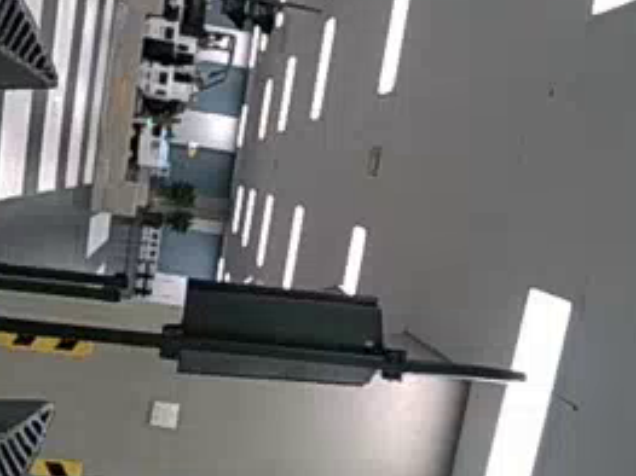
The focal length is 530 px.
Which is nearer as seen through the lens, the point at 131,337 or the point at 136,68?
the point at 131,337

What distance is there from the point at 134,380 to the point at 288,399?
73.3cm

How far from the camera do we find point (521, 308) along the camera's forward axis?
2447 millimetres

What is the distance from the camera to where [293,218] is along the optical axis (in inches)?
262.02

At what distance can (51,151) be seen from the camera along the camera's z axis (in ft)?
12.555

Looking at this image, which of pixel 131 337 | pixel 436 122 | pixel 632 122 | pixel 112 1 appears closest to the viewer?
pixel 131 337

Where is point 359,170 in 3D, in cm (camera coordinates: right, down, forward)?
(34.2, -59.2, 467.2)

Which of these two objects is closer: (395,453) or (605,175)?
(605,175)

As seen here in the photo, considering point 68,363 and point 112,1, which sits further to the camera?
point 112,1

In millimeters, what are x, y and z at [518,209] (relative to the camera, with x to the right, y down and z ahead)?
(915, -134, 2557)

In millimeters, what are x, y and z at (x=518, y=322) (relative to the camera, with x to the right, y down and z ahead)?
(878, 377, 2444)

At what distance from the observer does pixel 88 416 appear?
226.5 centimetres

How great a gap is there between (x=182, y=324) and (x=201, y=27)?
23.877ft

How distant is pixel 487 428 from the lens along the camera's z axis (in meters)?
2.536

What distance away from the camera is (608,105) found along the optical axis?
215.5 cm

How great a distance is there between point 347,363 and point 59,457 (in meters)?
1.498

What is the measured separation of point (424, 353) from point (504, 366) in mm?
596

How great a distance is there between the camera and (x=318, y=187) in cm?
582.0

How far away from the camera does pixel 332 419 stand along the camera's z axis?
8.395ft

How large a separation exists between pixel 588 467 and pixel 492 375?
1.672 feet

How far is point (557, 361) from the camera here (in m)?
2.199

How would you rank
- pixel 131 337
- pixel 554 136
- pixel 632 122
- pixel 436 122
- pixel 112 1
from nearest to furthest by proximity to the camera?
pixel 131 337, pixel 632 122, pixel 554 136, pixel 436 122, pixel 112 1

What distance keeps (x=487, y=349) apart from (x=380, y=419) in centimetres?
61.6
